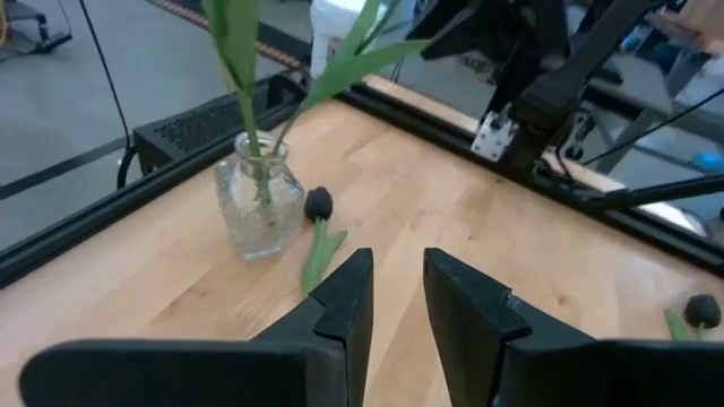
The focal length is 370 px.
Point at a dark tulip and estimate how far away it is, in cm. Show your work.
Pixel: (318, 204)
Edge pixels: (318, 187), (318, 217)
Size in pixels = 217 − 187 = 30 px
Actual size ≈ 3.7 cm
Depth = focal length × actual size ÷ size in pixels = 370 × 3.7 ÷ 30 = 45.6 cm
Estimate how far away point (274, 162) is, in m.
0.323
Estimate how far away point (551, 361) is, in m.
0.046
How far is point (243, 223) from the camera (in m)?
0.340
